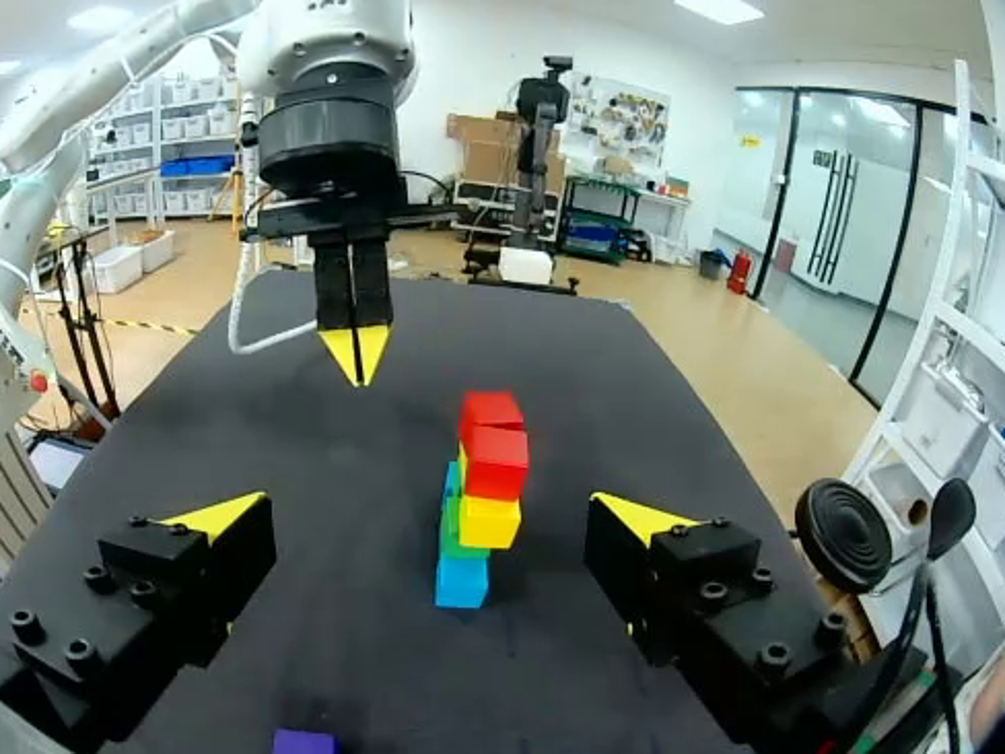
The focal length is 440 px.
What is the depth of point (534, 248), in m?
2.723
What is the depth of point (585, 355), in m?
0.583
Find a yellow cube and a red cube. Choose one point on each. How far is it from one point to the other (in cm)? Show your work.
Yellow cube: at (489, 522), depth ≈ 22.5 cm
Red cube: at (495, 450), depth ≈ 22.7 cm
Difference in the image plane ≈ 4.2 cm
Depth difference = 22.7 − 22.5 = 0.2 cm
Distance = √(difference in the image plane² + depth difference²) = √(4.2² + 0.2²) = 4.2 cm
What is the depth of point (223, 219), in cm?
411.9
